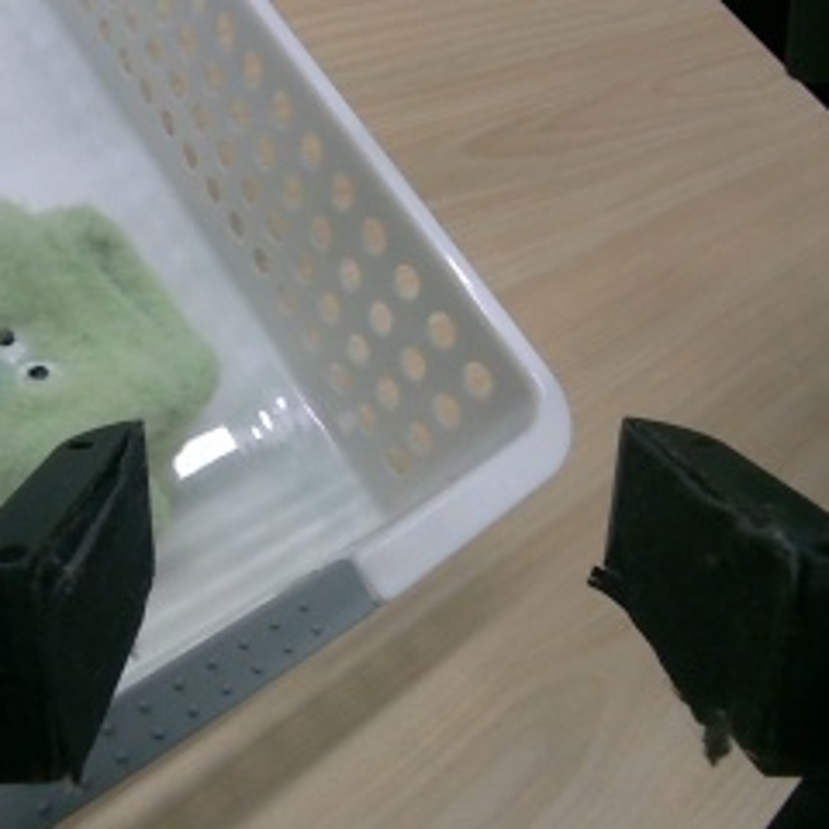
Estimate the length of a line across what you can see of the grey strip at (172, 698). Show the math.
True span: about 1.0 cm
Endpoints: (157, 674), (195, 732)
Apparent span = sqrt((195 - 157)^2 + (732 - 674)^2) = 69 px
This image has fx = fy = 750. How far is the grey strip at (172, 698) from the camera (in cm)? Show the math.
Distance = focal length * true span / apparent span = 750 * 1.0 / 69 = 10.9 cm
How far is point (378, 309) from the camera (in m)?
0.198
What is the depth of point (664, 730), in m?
0.229
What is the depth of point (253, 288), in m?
0.246
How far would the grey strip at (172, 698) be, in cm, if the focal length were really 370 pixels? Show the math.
Distance = focal length * true span / apparent span = 370 * 1.0 / 69 = 5.4 cm
